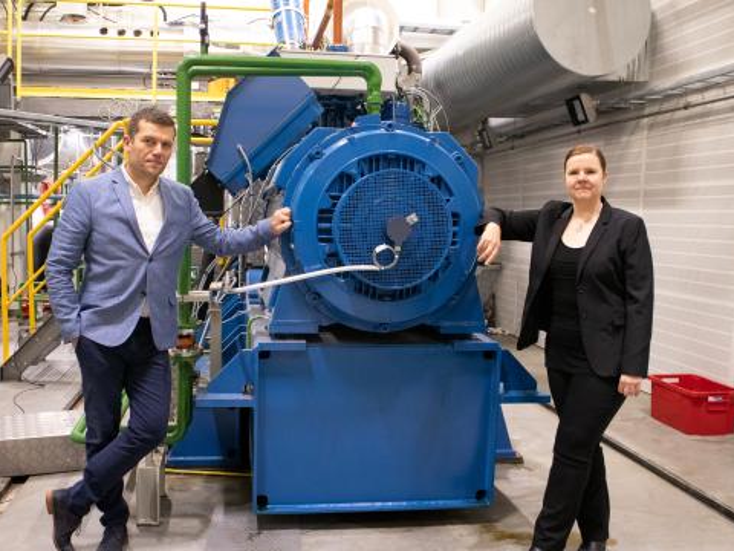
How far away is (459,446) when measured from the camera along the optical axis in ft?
9.64

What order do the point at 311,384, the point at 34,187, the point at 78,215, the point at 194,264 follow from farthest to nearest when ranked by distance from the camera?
1. the point at 34,187
2. the point at 194,264
3. the point at 311,384
4. the point at 78,215

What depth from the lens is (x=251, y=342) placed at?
124 inches

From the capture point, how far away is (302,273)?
107 inches

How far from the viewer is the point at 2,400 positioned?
187 inches

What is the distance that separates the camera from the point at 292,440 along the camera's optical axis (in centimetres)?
282

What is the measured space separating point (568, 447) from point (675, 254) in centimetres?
321

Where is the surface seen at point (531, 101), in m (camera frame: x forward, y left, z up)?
(5.93, -1.34, 1.42)

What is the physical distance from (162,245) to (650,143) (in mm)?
4202

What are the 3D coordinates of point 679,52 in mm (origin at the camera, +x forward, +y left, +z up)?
(5123, -2189, 1560)

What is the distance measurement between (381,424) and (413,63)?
1.90 m

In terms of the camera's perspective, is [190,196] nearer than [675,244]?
Yes

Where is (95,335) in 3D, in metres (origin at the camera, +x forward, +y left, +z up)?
(2.33, 0.90, -0.20)

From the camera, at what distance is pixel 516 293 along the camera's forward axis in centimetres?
790

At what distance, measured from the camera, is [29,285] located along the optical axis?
18.5 feet

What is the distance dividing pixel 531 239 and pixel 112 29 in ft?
21.6

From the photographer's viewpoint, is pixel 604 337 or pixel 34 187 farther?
pixel 34 187

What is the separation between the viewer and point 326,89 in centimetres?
337

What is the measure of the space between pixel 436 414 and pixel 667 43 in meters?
3.76

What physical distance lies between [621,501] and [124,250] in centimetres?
252

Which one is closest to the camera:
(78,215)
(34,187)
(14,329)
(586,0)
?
(78,215)

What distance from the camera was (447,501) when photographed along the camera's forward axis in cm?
296

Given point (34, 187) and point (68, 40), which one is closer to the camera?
point (68, 40)
